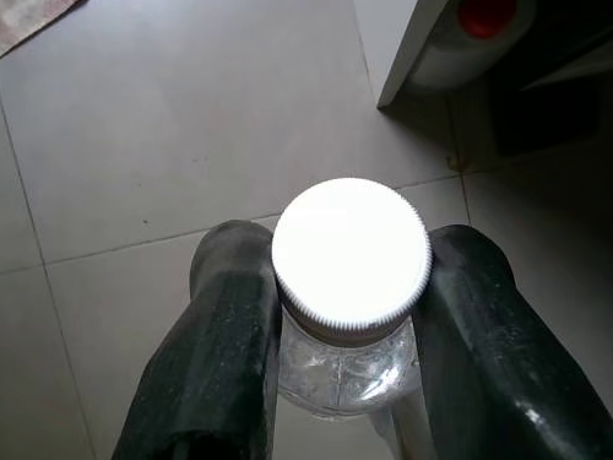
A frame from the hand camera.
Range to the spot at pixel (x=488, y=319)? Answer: Depth: 66 mm.
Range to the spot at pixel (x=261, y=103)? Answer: Depth: 632 mm.
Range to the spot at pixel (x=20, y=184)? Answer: Depth: 694 mm.
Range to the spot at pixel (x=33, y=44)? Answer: Depth: 662 mm.
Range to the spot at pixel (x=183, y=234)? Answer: Depth: 670 mm.
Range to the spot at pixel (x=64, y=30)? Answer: Depth: 654 mm.
